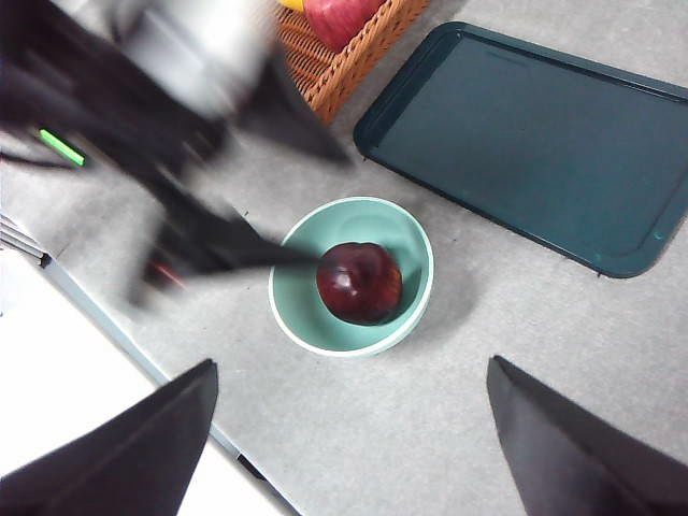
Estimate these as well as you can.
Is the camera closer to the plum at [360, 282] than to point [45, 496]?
No.
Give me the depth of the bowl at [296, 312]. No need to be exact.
Seen from the camera, the bowl at [296, 312] lies at a depth of 0.36 m.
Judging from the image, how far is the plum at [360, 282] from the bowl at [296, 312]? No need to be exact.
Measured point to point, the plum at [360, 282] and the bowl at [296, 312] are 0.06 m apart.
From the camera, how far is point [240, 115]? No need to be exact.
The depth of point [240, 115] is 0.23 m.
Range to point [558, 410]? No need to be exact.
By my estimate, point [558, 410] is 0.09 m from the camera.
